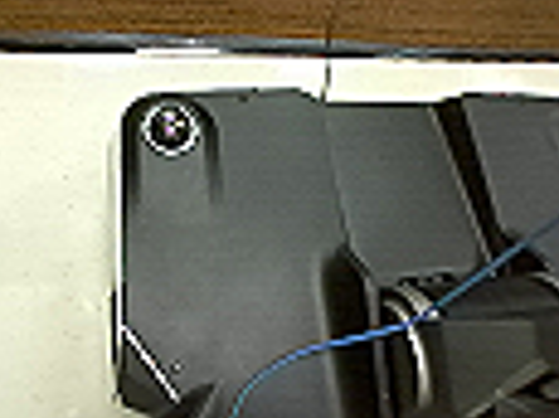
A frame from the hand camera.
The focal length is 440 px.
| estimated depth of point (264, 177) | 18.3 inches |
| farther one between point (362, 12) and point (342, 211) | point (362, 12) |
| sensor-to-point (260, 405) distance | 15.2 inches |
| direct distance point (298, 342)–point (342, 211) | 6.4 inches |
| foreground pick, point (464, 41) vs point (298, 342) | point (298, 342) |
| est. distance point (264, 177) to point (425, 114) | 10.3 inches |
| estimated 3D distance, point (362, 12) to point (464, 41) | 9.4 inches |
